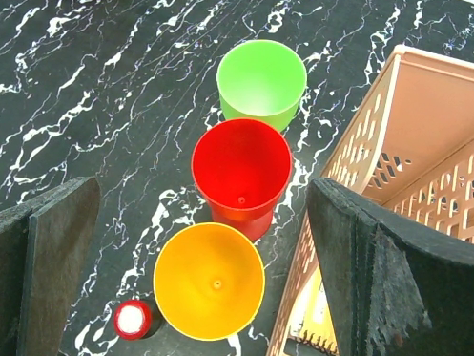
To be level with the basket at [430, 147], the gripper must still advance 4 inches.
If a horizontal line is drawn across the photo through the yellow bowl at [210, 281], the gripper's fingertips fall above it.
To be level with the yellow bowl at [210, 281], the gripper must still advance 2 inches.
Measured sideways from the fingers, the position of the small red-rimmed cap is 3 inches to the left.
